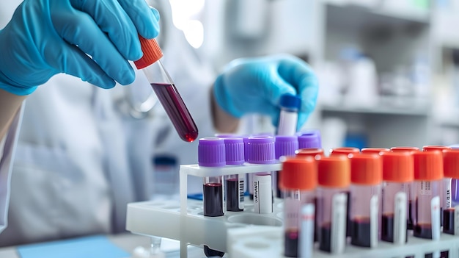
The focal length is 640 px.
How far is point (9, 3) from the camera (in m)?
0.534
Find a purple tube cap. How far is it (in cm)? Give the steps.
Pixel: (211, 152)
Endpoints: (210, 137), (213, 166)
Size in pixels = √((213 - 210)² + (166 - 137)²) = 29 px
True size ≈ 1.8 cm
Distance = focal length × true size / size in pixels = 640 × 1.8 / 29 = 39.7 cm
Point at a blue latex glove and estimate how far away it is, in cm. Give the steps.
Pixel: (265, 86)
Endpoints: (214, 88), (317, 84)
Size in pixels = √((317 - 214)² + (88 - 84)²) = 103 px
True size ≈ 9.6 cm
Distance = focal length × true size / size in pixels = 640 × 9.6 / 103 = 59.7 cm
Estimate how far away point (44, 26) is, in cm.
41.7
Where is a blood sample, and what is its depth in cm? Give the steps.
Pixel: (166, 90)
Endpoints: (140, 37), (191, 141)
Size in pixels = √((191 - 140)² + (141 - 37)²) = 116 px
True size ≈ 7.8 cm
Distance = focal length × true size / size in pixels = 640 × 7.8 / 116 = 43.0 cm
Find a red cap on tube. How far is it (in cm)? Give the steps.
Pixel: (148, 53)
Endpoints: (142, 68), (153, 38)
Size in pixels = √((153 - 142)² + (68 - 38)²) = 32 px
True size ≈ 2.1 cm
Distance = focal length × true size / size in pixels = 640 × 2.1 / 32 = 42.0 cm
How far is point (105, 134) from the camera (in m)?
0.586
